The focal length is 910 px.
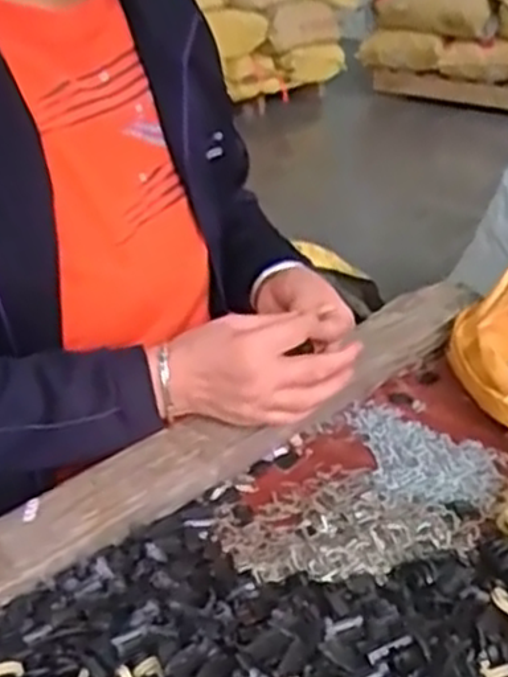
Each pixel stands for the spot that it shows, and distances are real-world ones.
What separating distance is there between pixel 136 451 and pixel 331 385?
0.528 ft

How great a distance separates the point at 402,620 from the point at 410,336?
15.91 inches

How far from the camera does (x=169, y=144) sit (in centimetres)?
79.8

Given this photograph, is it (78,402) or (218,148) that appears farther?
(218,148)

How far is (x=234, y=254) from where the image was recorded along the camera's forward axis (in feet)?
2.96

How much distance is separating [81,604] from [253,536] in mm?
151

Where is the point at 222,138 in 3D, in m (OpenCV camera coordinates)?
(-0.029, -0.190, 0.890)

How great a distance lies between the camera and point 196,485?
0.69 metres

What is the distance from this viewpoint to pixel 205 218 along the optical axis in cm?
84.7

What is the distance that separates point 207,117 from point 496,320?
331 millimetres

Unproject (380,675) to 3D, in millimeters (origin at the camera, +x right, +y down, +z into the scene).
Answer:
(72, 192, 503)

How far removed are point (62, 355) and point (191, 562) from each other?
204mm

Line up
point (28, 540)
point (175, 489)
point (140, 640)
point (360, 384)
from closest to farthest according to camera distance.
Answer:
point (140, 640), point (28, 540), point (175, 489), point (360, 384)

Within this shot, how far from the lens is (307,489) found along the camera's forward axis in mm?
727

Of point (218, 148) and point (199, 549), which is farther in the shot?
point (218, 148)

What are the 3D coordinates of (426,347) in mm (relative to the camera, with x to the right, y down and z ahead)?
(171, 9, 902)

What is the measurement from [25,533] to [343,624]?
234mm

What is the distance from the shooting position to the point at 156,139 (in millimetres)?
788

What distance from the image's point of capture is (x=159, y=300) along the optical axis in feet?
2.63

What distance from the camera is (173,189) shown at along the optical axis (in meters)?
0.80

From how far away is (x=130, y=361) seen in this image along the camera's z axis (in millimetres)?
711

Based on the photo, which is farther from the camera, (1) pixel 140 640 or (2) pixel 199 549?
(2) pixel 199 549

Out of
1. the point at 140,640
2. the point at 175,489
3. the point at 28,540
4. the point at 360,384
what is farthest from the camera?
the point at 360,384
